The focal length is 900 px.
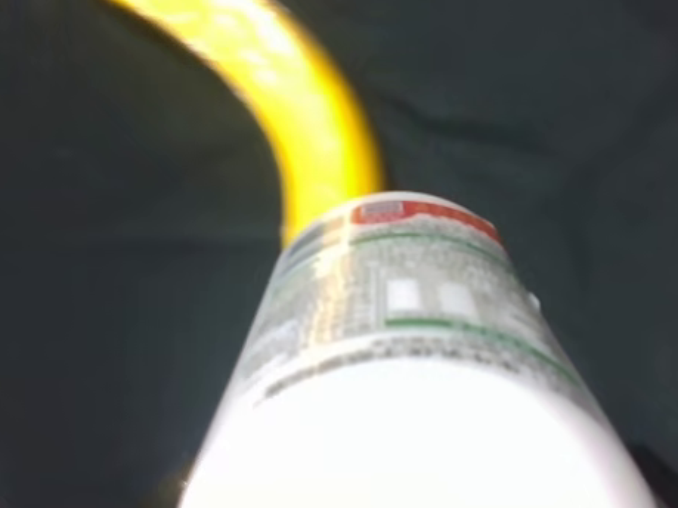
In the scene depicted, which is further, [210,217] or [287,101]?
[210,217]

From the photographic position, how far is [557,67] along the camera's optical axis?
13.04 inches

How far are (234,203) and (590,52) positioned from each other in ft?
0.486

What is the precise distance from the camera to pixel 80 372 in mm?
383

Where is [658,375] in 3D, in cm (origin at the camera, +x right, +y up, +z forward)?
(11.8, -4.5, 33.0)

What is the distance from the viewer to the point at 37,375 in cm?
38.8

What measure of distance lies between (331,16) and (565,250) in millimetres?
126

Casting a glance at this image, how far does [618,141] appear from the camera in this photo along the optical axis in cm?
32.8

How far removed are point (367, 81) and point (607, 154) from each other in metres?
0.095

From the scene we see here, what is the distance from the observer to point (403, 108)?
1.131 ft

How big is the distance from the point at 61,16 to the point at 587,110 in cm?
21.3

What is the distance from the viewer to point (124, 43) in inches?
14.49

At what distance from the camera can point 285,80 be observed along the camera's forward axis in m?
0.328

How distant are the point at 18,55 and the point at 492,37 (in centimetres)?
19.4

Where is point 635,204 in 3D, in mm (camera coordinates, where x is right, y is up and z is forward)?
(109, 18, 328)

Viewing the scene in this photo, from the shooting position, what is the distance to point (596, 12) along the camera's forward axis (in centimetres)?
32.7

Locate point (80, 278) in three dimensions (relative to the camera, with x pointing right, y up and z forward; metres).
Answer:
(-0.107, -0.010, 0.380)

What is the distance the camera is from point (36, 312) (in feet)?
1.266

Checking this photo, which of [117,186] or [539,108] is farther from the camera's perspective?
[117,186]

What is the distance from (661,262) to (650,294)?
13 millimetres

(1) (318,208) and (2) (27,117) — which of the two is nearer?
(1) (318,208)
